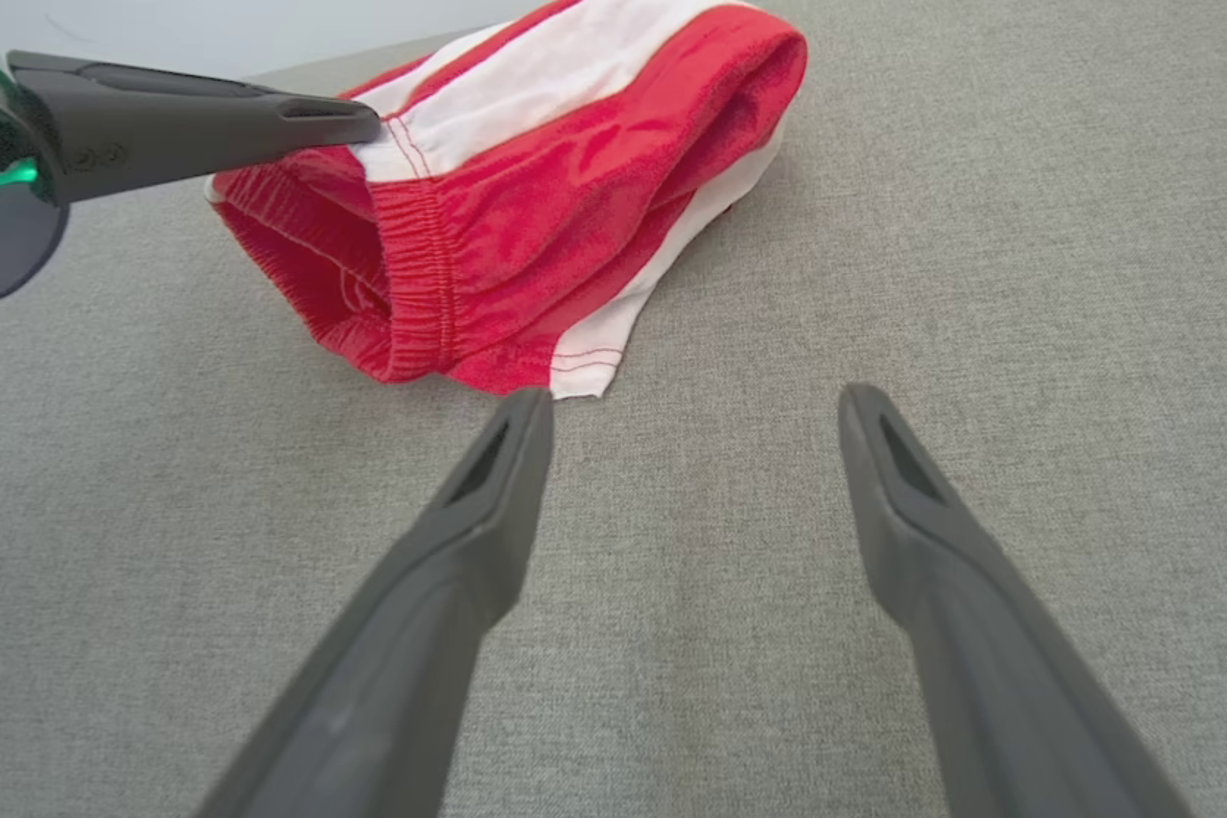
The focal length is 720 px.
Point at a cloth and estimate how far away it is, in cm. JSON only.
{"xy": [468, 241], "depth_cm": 21.2}
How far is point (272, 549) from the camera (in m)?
0.219
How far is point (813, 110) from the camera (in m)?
0.297
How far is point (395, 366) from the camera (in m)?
0.217
